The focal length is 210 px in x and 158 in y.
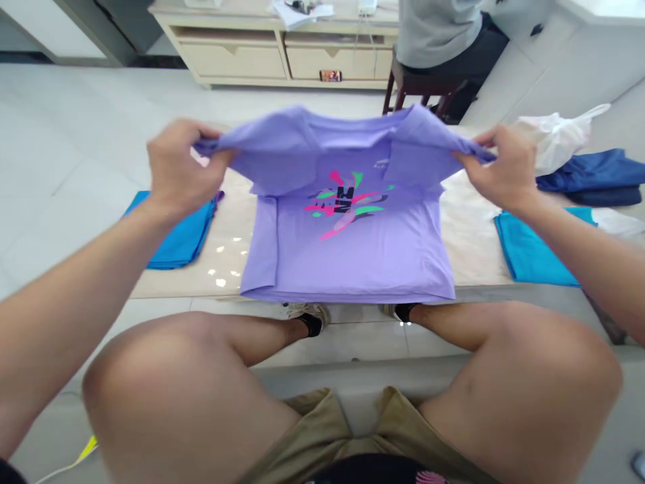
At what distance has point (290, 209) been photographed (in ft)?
1.740

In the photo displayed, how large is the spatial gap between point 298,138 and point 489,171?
261 millimetres

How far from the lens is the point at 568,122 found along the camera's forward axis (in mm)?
397

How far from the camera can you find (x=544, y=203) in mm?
215

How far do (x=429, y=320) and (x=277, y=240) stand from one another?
17.11 inches

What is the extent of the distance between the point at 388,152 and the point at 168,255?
1.611 ft

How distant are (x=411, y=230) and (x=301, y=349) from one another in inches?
27.38

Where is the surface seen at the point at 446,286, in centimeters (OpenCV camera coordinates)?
(25.1, 12.1, 38.4)

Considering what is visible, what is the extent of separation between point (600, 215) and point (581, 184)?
4.60 inches

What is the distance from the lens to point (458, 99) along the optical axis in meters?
0.873

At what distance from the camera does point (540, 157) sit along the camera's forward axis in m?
0.424

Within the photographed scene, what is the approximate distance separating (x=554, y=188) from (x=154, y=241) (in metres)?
0.847

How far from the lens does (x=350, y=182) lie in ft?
1.600

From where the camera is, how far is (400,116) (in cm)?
26.3

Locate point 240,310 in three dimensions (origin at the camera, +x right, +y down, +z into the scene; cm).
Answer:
(-29.1, 33.6, 83.4)

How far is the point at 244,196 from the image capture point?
55.2 cm

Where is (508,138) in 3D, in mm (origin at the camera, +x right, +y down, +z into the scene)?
(223, -165, 217)

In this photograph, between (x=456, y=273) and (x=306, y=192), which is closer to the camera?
(x=456, y=273)

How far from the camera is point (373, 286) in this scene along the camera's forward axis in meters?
0.411
